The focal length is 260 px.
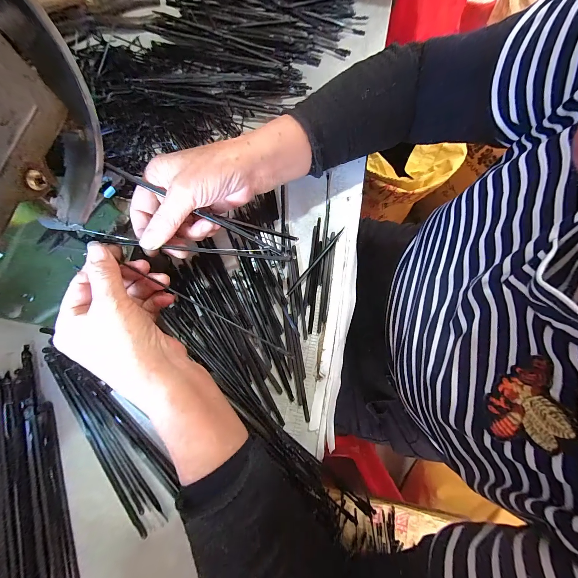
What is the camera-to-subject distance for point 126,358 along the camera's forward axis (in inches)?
6.64

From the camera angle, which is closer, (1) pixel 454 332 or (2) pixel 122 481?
(1) pixel 454 332

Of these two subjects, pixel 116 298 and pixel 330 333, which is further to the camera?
pixel 330 333

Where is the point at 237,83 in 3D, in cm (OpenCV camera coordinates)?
(-6.3, -24.8, 31.3)

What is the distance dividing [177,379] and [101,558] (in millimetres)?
186

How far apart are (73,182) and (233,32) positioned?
0.32 m

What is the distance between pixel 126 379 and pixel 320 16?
1.616 feet

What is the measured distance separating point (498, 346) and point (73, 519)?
0.36 metres

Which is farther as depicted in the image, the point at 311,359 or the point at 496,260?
the point at 311,359

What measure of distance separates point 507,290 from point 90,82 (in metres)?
0.49

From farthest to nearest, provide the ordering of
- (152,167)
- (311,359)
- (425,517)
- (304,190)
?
(425,517) → (304,190) → (311,359) → (152,167)

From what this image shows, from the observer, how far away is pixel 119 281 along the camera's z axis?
7.62 inches

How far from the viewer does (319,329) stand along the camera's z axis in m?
0.26

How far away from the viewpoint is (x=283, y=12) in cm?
35.1

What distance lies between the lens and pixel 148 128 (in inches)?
12.16

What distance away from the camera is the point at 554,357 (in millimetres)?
148

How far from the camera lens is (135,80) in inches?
12.25

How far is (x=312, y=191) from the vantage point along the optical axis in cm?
30.0

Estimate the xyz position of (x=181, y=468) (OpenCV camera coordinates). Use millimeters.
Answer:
(-68, 114, 165)

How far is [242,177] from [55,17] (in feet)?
1.37

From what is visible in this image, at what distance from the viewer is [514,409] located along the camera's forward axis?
149 millimetres

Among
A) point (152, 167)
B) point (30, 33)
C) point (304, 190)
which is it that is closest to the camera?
point (30, 33)

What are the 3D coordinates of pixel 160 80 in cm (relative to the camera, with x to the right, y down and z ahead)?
(-15.5, -25.1, 31.2)
